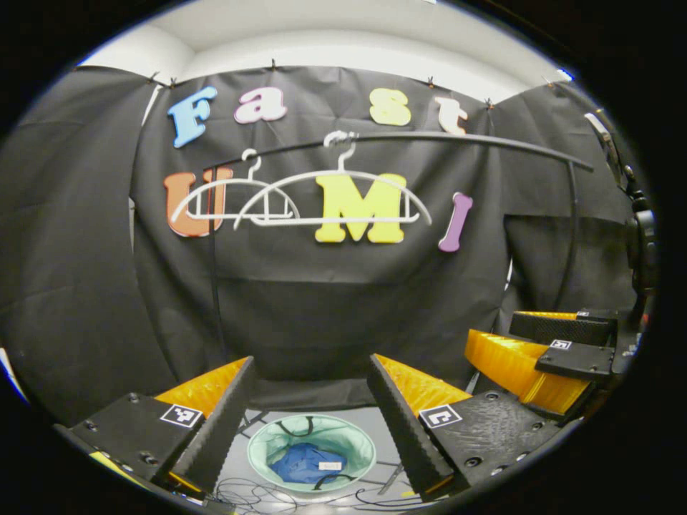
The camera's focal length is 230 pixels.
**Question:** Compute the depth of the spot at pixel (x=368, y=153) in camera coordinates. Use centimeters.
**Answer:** about 74.8 centimeters

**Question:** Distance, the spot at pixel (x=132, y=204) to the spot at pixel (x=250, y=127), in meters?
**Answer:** about 0.593 meters

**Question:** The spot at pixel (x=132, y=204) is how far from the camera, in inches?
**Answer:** about 23.6 inches

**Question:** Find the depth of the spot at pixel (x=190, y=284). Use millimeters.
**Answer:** about 722 millimeters

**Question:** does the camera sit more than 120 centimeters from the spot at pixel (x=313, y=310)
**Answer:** no

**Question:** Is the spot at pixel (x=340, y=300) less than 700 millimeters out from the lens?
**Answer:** no

